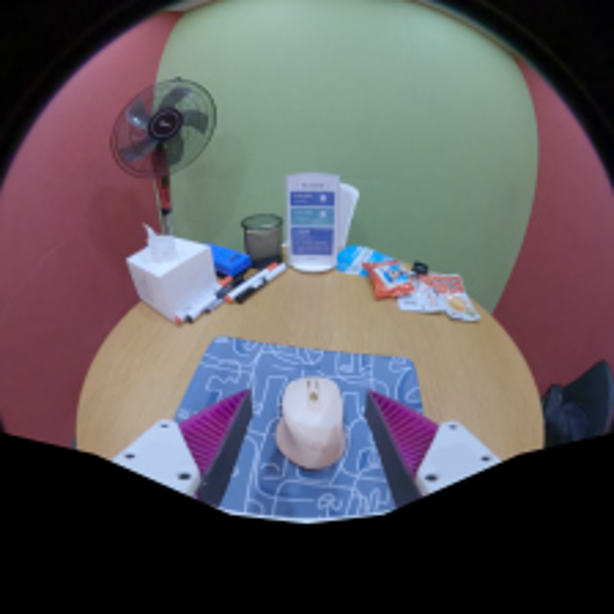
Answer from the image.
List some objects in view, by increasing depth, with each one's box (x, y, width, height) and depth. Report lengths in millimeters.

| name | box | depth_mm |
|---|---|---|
| blue mouse pad | [175, 337, 247, 184] | 187 |
| white computer mouse | [277, 378, 68, 91] | 202 |
| white tissue box | [126, 238, 91, 83] | 369 |
| white sign stand | [285, 173, 55, 98] | 434 |
| blue whiteboard eraser | [208, 244, 44, 33] | 455 |
| orange snack packet | [362, 260, 55, 39] | 455 |
| black mesh pen holder | [241, 214, 41, 55] | 473 |
| blue snack packet | [337, 247, 58, 30] | 549 |

